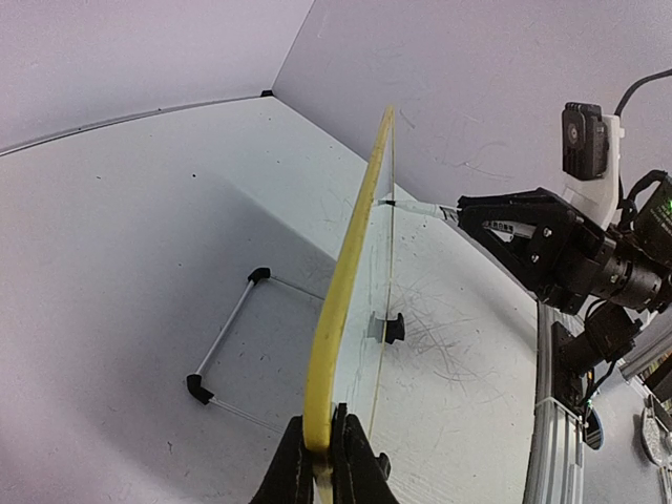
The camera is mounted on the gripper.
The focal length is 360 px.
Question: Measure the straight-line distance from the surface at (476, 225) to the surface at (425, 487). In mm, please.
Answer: Looks like 237 millimeters.

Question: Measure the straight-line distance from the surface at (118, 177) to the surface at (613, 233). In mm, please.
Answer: Looks like 496 millimeters.

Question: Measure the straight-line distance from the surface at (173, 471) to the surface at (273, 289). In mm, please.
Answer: Looks like 204 millimeters.

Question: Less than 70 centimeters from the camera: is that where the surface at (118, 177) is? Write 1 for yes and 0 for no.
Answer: 1

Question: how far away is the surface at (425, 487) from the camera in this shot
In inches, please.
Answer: It's 10.5 inches away.

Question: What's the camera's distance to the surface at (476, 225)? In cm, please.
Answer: Looks like 23.9 centimeters.

